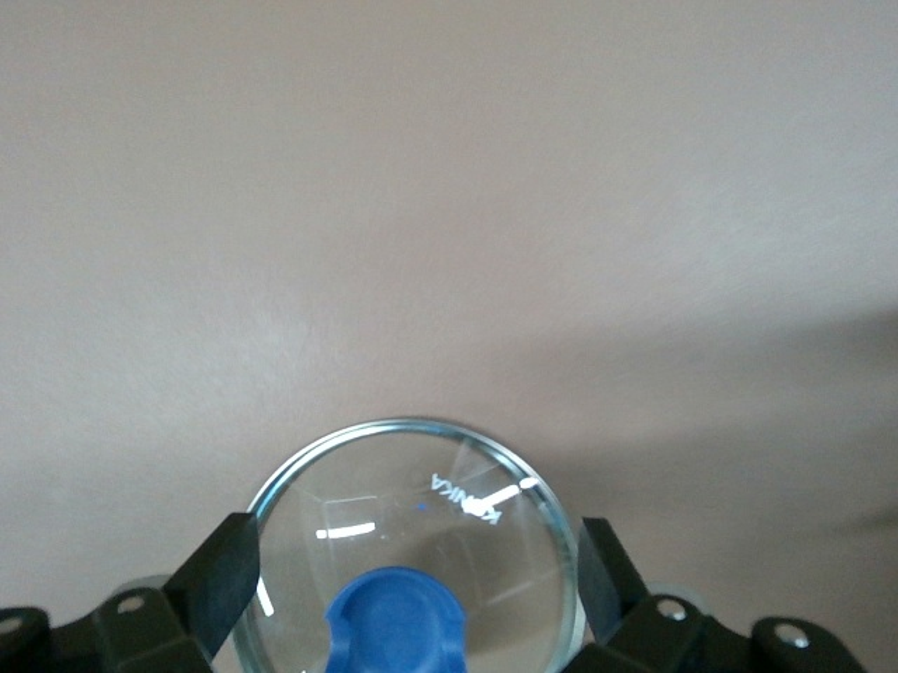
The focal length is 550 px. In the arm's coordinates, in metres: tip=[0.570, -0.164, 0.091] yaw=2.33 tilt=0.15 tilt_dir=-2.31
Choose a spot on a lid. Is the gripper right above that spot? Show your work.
Lid: pixel (421, 506)
Going straight down, the gripper lands at: (435, 482)
Error right in the image ≈ -0.007 m
Error up in the image ≈ -0.013 m
Image right, in the arm's axes = (cos(yaw), sin(yaw)) = (cos(2.33), sin(2.33)) = (-0.688, 0.725)
Image up, in the arm's axes = (-sin(yaw), cos(yaw)) = (-0.725, -0.688)
Move = error right * image right + error up * image up = -0.007 * (-0.688, 0.725) + (-0.013) * (-0.725, -0.688) = (0.014, 0.004) m
Target = tip + move = (0.570, -0.164) + (0.014, 0.004) = (0.584, -0.160) m
Distance to move = sqrt(0.014^2 + 0.004^2) = 0.015 m
Lined up (within 0.02 m)? 0.015 < 0.02, so yes
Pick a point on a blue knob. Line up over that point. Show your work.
Blue knob: pixel (397, 621)
Going straight down, the gripper lands at: (435, 482)
Error right in the image ≈ -0.014 m
Error up in the image ≈ -0.046 m
Image right, in the arm's axes = (cos(yaw), sin(yaw)) = (cos(2.33), sin(2.33)) = (-0.688, 0.725)
Image up, in the arm's axes = (-sin(yaw), cos(yaw)) = (-0.725, -0.688)
Move = error right * image right + error up * image up = -0.014 * (-0.688, 0.725) + (-0.046) * (-0.725, -0.688) = (0.043, 0.021) m
Target = tip + move = (0.570, -0.164) + (0.043, 0.021) = (0.613, -0.143) m
Distance to move = sqrt(0.043^2 + 0.021^2) = 0.048 m
Already lined up (within 0.02 m)? 0.048 >= 0.02, so no
